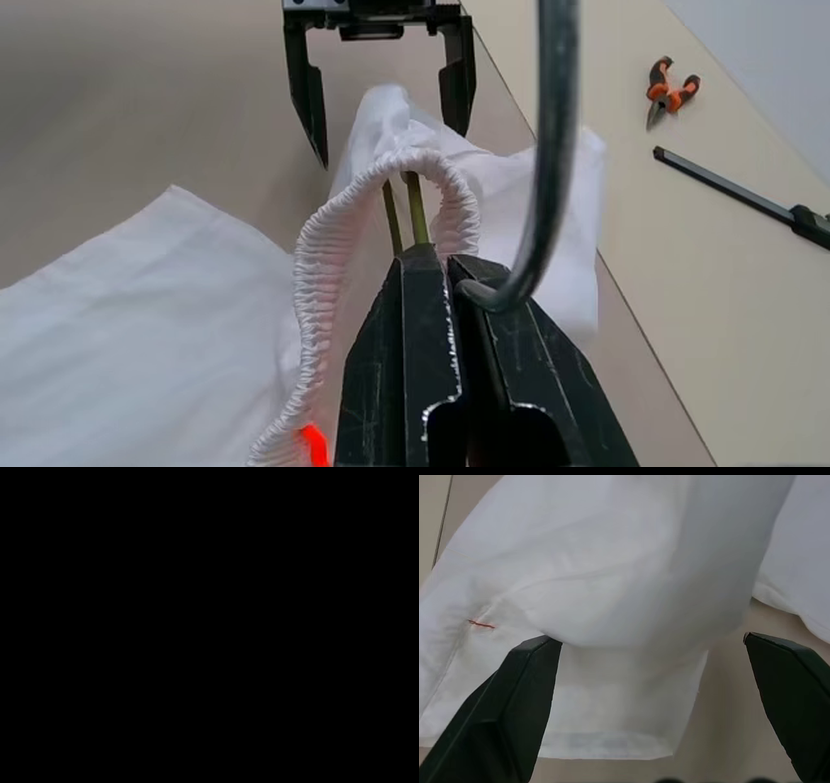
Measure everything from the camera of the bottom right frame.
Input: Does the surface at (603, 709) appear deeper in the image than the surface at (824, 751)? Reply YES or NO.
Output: YES
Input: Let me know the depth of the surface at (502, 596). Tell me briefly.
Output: Roughly 109mm.
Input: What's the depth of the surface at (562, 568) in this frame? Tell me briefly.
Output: Maybe 108mm.
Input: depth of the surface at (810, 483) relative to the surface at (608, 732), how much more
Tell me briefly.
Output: Roughly 30mm.
